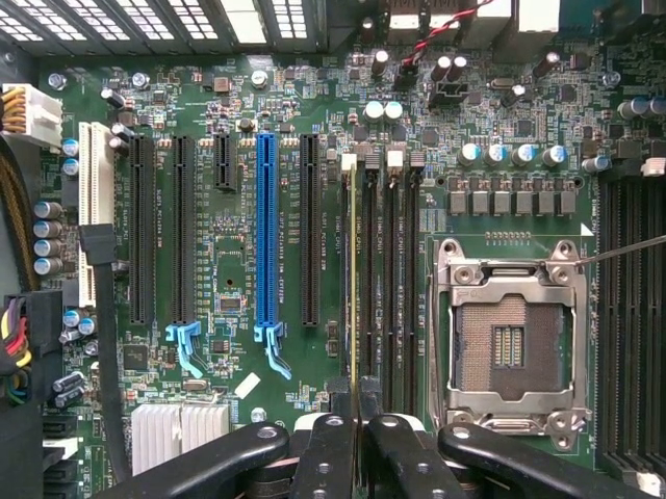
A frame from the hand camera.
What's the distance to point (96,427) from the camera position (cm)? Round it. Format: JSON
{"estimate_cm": 20}
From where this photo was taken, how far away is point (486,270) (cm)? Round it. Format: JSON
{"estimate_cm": 20}
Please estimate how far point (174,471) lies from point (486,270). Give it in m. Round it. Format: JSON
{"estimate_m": 0.16}
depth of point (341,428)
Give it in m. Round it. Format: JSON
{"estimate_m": 0.11}
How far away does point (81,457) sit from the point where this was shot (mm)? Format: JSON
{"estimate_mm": 203}
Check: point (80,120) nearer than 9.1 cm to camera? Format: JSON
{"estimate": false}
